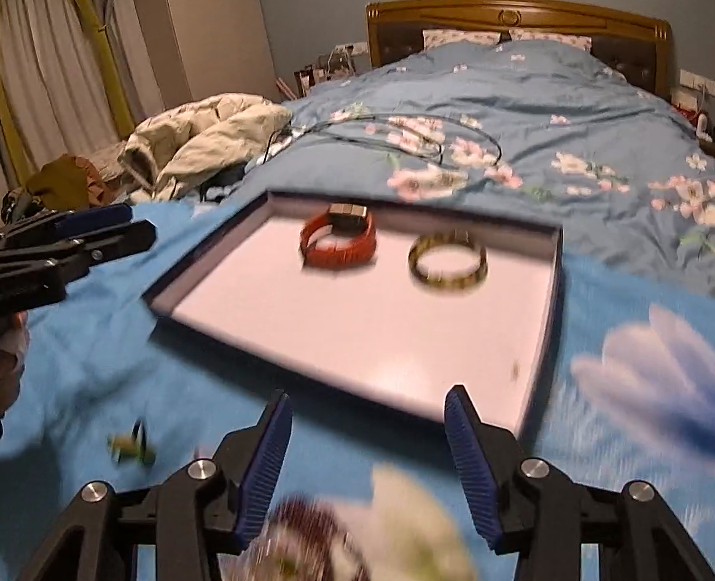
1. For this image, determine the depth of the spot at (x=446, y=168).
65.4 cm
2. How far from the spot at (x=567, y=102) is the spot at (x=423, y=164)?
72.2 cm
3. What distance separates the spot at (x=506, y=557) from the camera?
13.0 cm
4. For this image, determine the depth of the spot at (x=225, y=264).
35.1 cm
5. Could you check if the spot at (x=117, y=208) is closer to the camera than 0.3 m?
yes
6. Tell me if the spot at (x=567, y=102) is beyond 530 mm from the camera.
yes
